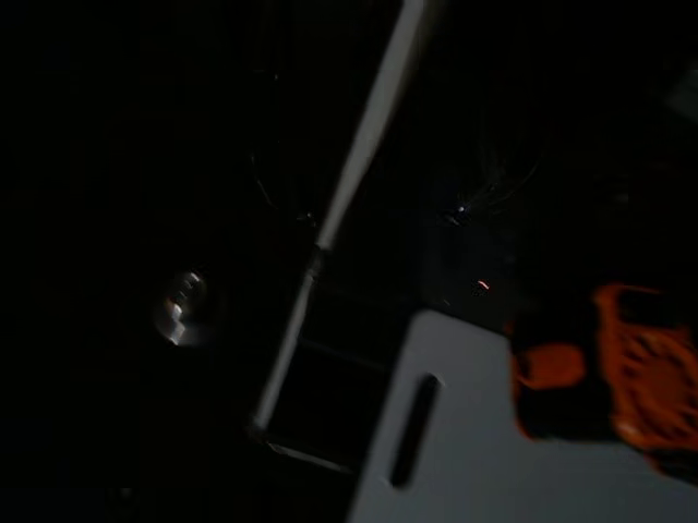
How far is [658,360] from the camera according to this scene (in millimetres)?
226

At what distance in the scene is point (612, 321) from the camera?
0.759 feet

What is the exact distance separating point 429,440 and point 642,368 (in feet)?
0.615

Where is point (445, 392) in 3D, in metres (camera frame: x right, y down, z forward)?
(0.081, 0.104, 0.362)

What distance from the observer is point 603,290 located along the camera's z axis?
243 millimetres

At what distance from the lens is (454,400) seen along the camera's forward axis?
361 millimetres

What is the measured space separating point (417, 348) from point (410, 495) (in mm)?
123

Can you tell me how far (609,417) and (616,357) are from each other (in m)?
0.031

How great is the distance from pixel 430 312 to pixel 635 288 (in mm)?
155

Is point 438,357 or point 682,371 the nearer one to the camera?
point 682,371

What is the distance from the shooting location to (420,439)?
36.2 cm

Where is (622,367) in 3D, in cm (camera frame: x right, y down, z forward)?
(14.3, 5.1, 22.3)

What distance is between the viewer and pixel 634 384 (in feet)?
0.721

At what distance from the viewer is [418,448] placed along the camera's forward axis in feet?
1.188

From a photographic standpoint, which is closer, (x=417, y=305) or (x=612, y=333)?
(x=612, y=333)

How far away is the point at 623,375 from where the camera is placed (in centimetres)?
22.2

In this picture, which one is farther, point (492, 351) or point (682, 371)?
point (492, 351)

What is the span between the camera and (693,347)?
23.1 centimetres

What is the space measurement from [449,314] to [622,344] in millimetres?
150

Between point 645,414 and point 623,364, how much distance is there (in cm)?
2.6

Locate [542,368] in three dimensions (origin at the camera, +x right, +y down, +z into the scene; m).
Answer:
(0.119, 0.061, 0.264)
